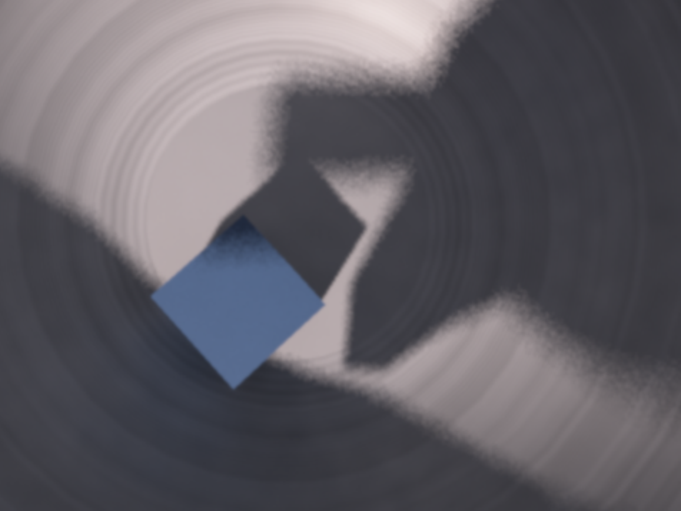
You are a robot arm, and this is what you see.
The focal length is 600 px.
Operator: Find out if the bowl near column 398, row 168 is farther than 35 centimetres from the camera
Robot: No.
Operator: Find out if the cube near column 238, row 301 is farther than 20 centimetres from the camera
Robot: No.
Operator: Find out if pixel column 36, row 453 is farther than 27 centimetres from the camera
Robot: No.
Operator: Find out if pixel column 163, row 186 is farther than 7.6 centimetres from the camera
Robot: Yes.
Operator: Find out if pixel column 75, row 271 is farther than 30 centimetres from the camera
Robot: No.
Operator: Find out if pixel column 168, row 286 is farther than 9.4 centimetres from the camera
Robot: Yes.
